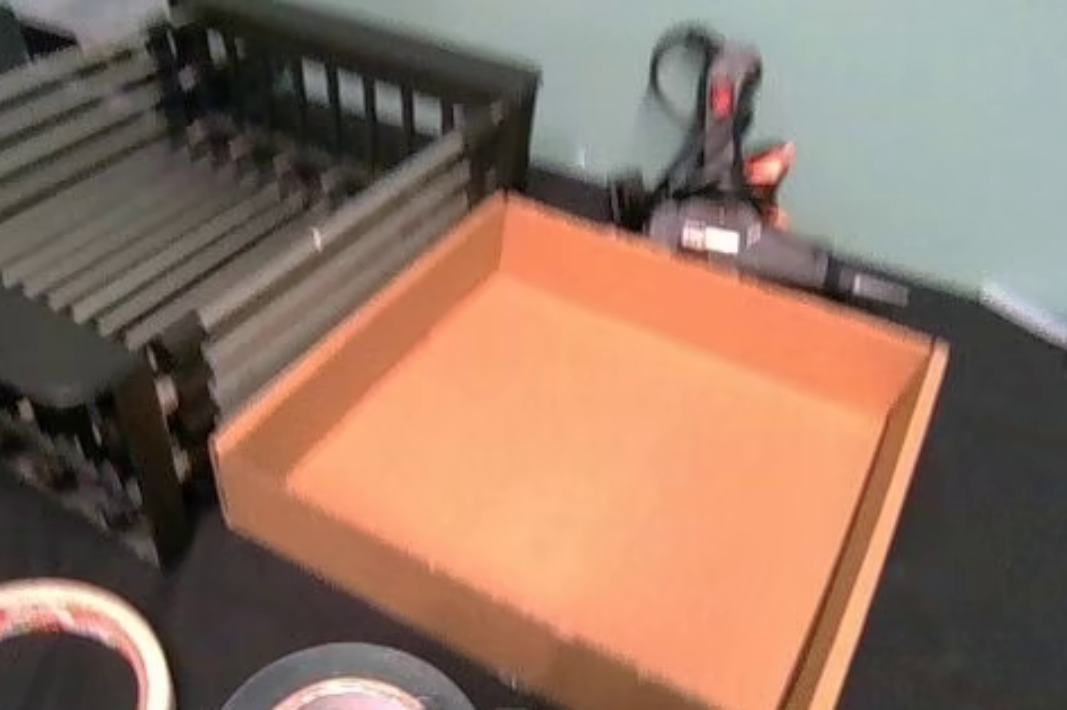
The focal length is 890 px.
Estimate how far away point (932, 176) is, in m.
0.416
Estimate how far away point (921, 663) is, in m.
0.287
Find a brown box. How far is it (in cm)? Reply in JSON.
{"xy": [603, 460], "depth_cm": 34.6}
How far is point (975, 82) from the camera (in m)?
0.384
